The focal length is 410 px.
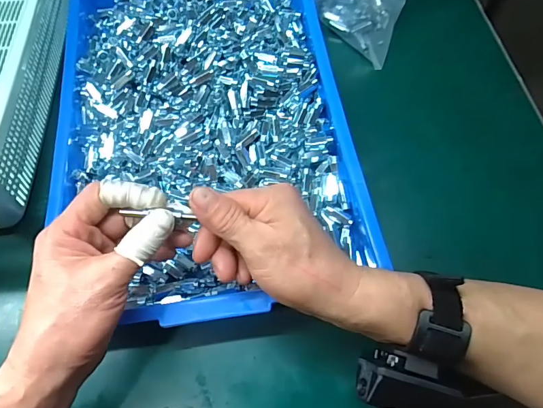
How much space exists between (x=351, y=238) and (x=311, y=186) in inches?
2.43

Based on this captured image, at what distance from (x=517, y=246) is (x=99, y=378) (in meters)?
0.389

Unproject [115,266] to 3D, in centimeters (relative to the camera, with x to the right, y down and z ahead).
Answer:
(-10.1, 4.0, 26.3)

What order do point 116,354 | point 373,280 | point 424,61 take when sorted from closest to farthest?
1. point 373,280
2. point 116,354
3. point 424,61

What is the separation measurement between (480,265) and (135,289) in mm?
314

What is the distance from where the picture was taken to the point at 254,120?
42.3 cm

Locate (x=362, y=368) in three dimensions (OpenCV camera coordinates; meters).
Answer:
(0.066, 0.120, 0.308)

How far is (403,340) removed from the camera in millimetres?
281

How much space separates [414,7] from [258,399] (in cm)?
48.4

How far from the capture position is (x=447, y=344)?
10.69 inches

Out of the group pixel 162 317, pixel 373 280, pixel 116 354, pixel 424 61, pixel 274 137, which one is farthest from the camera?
pixel 424 61

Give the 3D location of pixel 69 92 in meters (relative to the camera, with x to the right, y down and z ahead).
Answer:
(-0.214, -0.117, 0.417)

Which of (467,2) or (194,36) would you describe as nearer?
(194,36)

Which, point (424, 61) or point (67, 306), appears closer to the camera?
point (67, 306)

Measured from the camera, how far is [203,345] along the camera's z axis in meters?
0.352

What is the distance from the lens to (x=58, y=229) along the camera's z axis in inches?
10.43

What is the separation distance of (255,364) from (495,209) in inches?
10.43

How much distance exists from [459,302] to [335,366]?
0.119 m

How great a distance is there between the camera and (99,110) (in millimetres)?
411

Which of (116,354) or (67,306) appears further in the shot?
(116,354)

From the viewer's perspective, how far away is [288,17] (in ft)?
1.577

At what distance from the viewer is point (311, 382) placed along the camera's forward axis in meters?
0.349

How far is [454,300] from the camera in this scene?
0.920 feet
